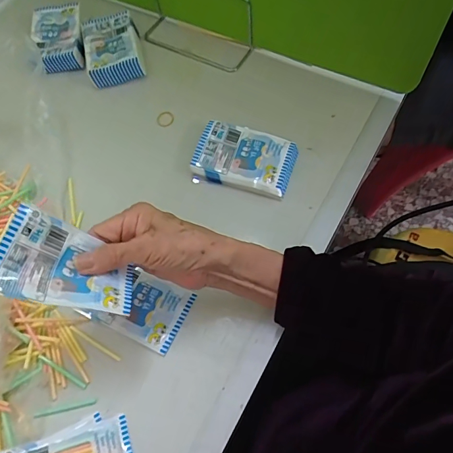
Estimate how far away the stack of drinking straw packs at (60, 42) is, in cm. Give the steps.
Edge pixels: (57, 5), (57, 73)
True size ≈ 9.2 cm
Size in pixels = 73 - 5 = 68 px
Focal length ≈ 410 px
Depth = focal length · true size / size in pixels = 410 · 9.2 / 68 = 55.5 cm
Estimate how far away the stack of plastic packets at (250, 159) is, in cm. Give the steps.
Edge pixels: (196, 146), (293, 170)
True size ≈ 11.4 cm
Size in pixels = √((293 - 196)² + (170 - 146)²) = 100 px
Depth = focal length · true size / size in pixels = 410 · 11.4 / 100 = 46.7 cm
